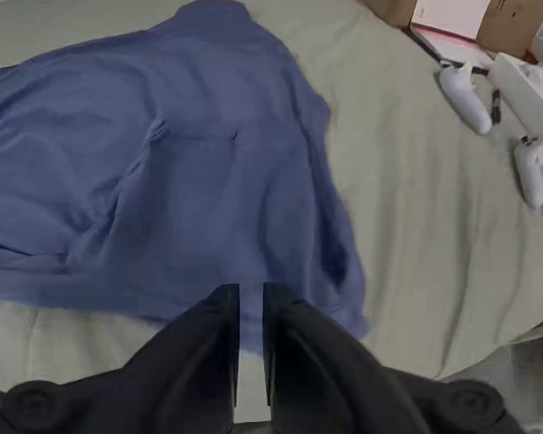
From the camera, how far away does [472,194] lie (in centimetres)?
28.4

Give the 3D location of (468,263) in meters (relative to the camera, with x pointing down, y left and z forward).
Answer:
(0.052, -0.188, 0.240)

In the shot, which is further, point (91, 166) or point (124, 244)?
point (91, 166)

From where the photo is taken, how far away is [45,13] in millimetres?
448

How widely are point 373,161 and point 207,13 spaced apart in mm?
357

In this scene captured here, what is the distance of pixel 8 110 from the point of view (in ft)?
0.864

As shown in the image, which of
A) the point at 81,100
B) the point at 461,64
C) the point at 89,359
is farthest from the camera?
the point at 461,64

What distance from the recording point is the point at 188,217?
23.2 centimetres

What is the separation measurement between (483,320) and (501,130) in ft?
1.031

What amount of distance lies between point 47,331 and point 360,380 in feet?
0.767

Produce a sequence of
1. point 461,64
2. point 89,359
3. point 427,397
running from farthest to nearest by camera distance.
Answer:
point 461,64 > point 89,359 > point 427,397

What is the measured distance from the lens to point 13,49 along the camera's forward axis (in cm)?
35.7

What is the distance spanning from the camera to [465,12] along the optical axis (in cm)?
46.6

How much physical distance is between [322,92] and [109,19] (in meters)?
0.445

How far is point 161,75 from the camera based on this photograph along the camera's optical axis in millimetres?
321

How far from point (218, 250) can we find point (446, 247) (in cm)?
20.7

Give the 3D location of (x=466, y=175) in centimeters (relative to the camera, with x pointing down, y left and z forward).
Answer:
(-4.0, -23.3, 29.7)

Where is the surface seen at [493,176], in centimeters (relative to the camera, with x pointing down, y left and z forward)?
(-3.9, -28.6, 30.3)

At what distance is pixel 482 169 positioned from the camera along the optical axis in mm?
307

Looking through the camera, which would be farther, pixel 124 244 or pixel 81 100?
pixel 81 100

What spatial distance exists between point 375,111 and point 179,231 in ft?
0.887

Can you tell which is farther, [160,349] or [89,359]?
[89,359]

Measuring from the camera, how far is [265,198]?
0.251 metres
